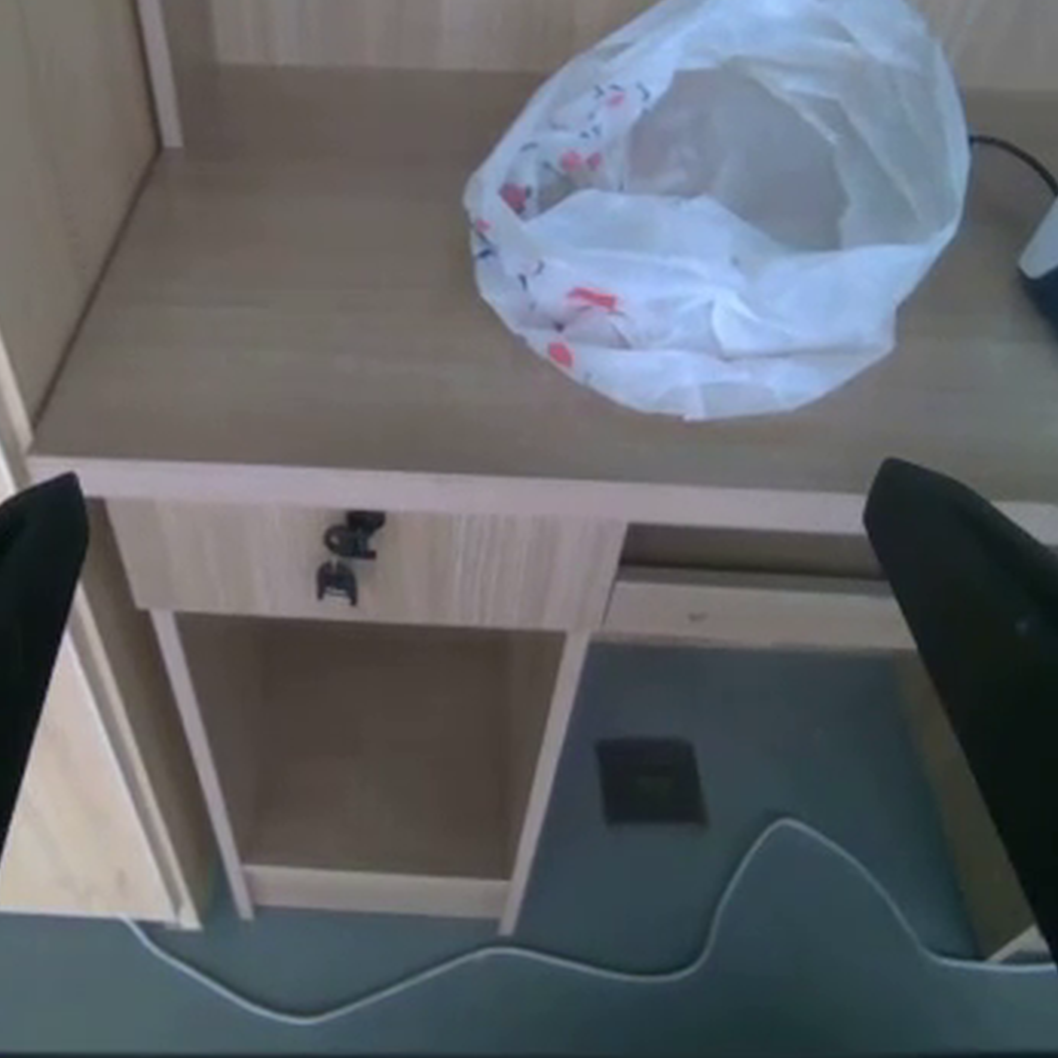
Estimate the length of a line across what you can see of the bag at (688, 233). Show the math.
Real size: about 28.3 cm
Edges: (528, 341), (945, 63)
Size in the image = sqrt((945 - 528)^2 + (341 - 63)^2) = 501 px
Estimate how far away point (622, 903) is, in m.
1.032
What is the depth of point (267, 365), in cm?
55.1
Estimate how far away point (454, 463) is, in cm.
50.5
